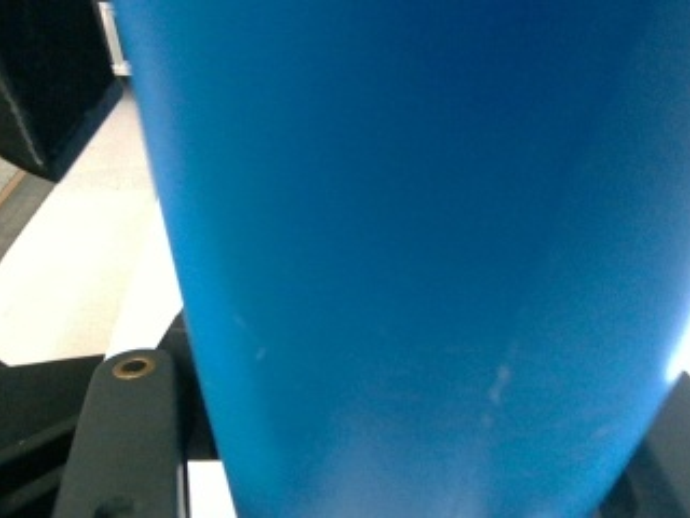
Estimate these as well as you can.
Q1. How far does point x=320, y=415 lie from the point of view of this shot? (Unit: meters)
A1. The distance from the camera to point x=320, y=415 is 0.056 metres.

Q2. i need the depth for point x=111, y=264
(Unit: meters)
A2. By my estimate, point x=111, y=264 is 1.164 metres from the camera.

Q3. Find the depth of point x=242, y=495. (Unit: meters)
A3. By my estimate, point x=242, y=495 is 0.073 metres from the camera.

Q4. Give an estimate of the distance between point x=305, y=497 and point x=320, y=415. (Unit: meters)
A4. Taking depth into account, point x=305, y=497 and point x=320, y=415 are 0.018 metres apart.

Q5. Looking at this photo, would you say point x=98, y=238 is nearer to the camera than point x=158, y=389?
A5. No

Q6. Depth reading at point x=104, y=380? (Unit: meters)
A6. The distance from the camera to point x=104, y=380 comes out to 0.072 metres.

